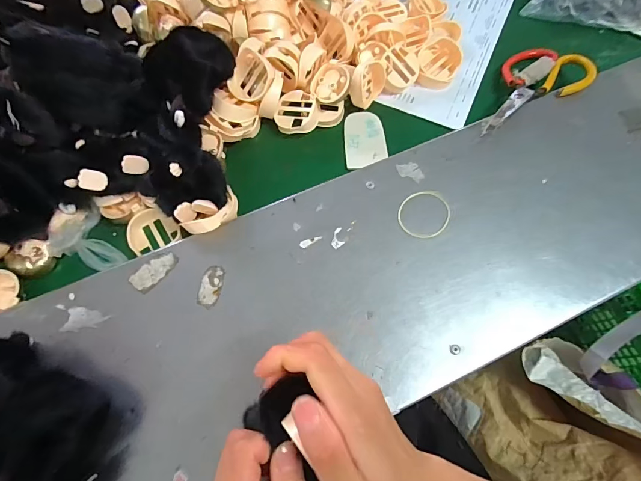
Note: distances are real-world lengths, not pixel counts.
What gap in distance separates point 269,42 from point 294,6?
69mm

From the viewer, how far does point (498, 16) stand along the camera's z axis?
546 mm

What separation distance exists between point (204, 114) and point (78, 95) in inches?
5.36

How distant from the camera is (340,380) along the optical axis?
0.222 m

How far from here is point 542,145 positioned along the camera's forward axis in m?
0.416

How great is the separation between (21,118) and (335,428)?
1.275 feet

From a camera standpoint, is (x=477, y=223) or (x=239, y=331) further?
(x=477, y=223)

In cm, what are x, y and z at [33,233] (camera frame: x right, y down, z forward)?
(-30.2, -0.7, 37.9)

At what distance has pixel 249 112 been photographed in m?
0.433

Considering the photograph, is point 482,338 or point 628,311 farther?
point 628,311

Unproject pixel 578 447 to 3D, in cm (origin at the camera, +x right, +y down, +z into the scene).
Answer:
(39.9, 32.1, 55.8)

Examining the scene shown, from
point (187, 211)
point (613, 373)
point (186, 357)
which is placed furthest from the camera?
point (613, 373)

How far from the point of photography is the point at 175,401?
322 millimetres

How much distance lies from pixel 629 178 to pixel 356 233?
0.316 meters

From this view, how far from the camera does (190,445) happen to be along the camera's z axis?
308 mm

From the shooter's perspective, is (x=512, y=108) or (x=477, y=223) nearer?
(x=477, y=223)

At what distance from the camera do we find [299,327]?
346mm

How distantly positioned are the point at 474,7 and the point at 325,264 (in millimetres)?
482

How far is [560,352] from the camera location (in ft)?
2.128

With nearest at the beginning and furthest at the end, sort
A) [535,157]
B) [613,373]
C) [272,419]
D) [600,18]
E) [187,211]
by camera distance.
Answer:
1. [272,419]
2. [187,211]
3. [535,157]
4. [600,18]
5. [613,373]

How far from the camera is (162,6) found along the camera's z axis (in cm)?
50.0

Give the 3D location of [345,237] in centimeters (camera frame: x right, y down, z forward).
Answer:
(2.6, -0.4, 38.2)

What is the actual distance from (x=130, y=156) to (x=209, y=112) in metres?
0.101
